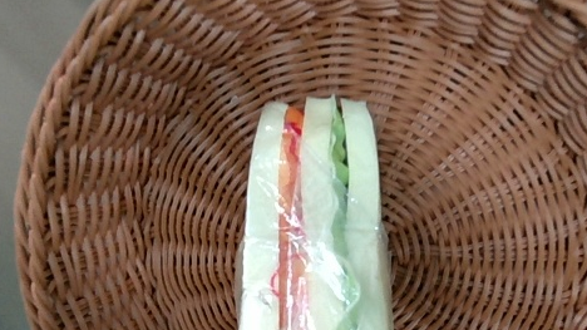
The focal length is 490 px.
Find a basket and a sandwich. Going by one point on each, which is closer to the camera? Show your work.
Basket: pixel (538, 151), depth: about 21.2 cm
Sandwich: pixel (314, 289), depth: about 15.6 cm
Comparison: 15.6 < 21.2
Answer: sandwich
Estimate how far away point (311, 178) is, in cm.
17.6
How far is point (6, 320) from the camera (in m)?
0.286
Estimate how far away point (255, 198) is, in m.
0.176
